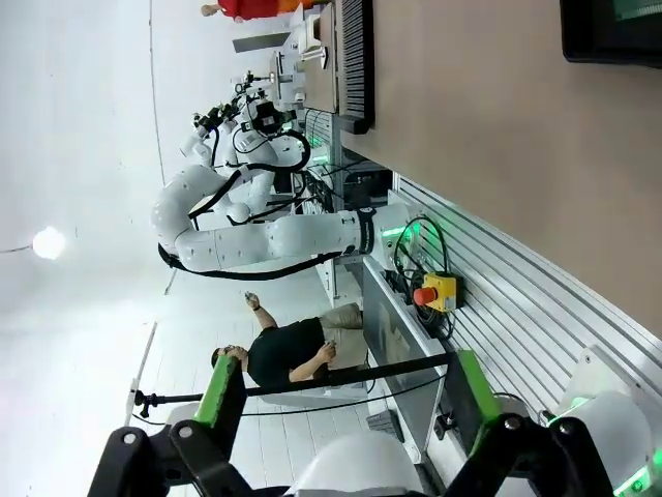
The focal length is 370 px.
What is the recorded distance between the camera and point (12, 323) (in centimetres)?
410.0

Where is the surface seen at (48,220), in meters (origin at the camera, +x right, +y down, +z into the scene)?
(-4.422, -0.577, 4.590)

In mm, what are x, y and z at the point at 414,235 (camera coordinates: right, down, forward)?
(224, -59, 999)

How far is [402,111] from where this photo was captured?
64.1cm

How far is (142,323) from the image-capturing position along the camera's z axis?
13.886 ft

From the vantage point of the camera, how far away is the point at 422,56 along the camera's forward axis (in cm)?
52.6

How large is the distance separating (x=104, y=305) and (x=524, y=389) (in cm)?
535.5

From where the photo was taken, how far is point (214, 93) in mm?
4729

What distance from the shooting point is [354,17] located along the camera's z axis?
2.429ft

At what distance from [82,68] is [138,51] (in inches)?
33.98

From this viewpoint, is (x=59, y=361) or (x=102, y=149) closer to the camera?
(x=59, y=361)

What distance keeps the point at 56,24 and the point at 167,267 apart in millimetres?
4181

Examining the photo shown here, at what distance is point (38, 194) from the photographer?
4.367 meters

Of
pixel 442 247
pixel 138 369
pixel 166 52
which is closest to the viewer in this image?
pixel 442 247

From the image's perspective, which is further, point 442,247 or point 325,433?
point 325,433

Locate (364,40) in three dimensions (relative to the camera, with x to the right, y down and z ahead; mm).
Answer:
(70, -467, 712)

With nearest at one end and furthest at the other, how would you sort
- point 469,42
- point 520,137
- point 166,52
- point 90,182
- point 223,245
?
point 520,137 < point 469,42 < point 223,245 < point 166,52 < point 90,182

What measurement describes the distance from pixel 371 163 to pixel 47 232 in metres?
3.286

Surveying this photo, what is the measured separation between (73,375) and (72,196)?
2.745 meters

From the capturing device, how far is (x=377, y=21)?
0.679 m

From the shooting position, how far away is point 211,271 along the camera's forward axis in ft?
3.360

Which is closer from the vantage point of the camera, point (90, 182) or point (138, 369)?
point (138, 369)

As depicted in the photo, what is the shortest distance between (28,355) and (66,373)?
902 millimetres
